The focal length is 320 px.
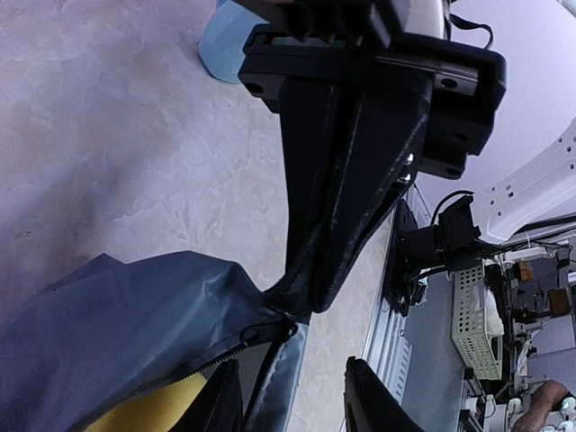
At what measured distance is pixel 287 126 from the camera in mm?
104

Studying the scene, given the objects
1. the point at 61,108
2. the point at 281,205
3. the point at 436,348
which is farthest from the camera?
the point at 436,348

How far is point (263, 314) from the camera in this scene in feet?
0.32

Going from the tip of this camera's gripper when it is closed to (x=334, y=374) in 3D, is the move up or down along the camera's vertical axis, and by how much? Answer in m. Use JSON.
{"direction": "down", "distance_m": 0.104}

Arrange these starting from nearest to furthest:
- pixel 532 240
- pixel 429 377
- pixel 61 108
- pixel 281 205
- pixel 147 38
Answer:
pixel 61 108 → pixel 147 38 → pixel 281 205 → pixel 429 377 → pixel 532 240

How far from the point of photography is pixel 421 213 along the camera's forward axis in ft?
1.98

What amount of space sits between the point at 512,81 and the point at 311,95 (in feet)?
1.73

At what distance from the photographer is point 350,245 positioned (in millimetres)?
102

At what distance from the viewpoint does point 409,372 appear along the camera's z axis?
0.41 metres

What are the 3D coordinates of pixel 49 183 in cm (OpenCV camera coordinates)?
(-13.3, -1.9, 14.1)

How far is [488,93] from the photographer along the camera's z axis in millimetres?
89

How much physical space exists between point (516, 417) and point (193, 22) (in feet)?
3.86

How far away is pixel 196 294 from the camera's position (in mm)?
100

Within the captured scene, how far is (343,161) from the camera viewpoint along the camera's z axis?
0.323 feet

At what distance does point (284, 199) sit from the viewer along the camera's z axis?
0.966ft

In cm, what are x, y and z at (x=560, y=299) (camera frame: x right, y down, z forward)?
(303.1, 92.2, 255.7)

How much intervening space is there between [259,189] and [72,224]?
0.16 meters

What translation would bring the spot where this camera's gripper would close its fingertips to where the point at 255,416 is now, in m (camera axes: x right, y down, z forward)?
(-0.013, 0.020, 0.002)

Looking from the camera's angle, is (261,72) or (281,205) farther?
(281,205)

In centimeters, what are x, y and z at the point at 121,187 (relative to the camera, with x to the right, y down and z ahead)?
(-10.3, -1.8, 17.7)

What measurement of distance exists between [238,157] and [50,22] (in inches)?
7.41

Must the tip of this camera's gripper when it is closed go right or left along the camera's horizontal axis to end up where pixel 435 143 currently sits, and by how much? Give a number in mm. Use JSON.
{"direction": "right", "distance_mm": 62}

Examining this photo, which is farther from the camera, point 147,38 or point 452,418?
point 452,418

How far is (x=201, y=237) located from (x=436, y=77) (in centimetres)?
17.6

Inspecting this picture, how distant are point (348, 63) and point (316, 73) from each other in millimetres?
12

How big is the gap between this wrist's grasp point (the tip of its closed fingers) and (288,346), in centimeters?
1.1

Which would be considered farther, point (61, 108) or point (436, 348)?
point (436, 348)
